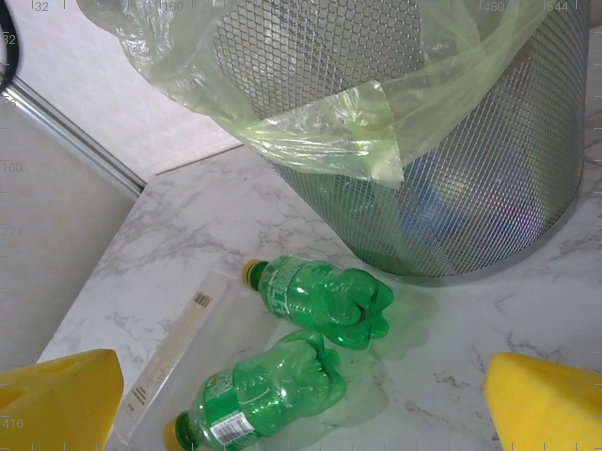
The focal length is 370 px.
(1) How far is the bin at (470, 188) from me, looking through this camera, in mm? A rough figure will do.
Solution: 208 mm.
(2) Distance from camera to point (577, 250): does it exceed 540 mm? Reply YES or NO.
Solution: NO.
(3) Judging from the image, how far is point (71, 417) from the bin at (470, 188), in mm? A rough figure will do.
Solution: 205 mm.
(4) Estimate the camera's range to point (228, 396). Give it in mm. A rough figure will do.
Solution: 275 mm.
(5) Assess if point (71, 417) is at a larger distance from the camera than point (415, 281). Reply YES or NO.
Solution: NO.
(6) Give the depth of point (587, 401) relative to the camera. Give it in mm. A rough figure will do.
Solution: 66 mm.
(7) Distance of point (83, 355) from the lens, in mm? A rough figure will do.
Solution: 85 mm.
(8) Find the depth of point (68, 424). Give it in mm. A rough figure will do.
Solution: 74 mm.
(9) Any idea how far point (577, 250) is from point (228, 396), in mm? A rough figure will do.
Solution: 274 mm.
